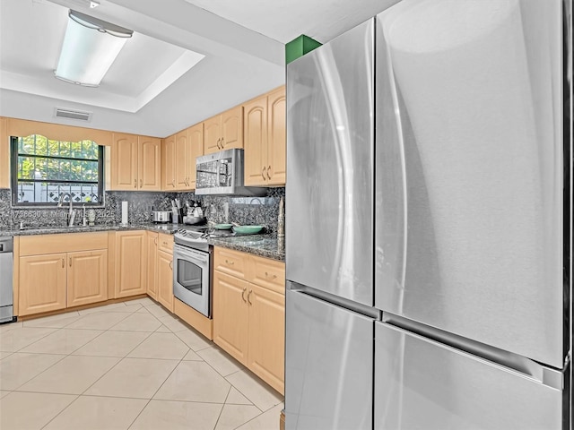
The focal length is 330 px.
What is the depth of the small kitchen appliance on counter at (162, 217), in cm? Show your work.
Opposite edges: (152, 217), (171, 217)
Physical size ≈ 26.5 cm
Size in the image = 171 − 152 = 19 px
Distance from the camera = focal length × physical size ÷ size in the image = 330 × 26.5 ÷ 19 = 460.3 cm
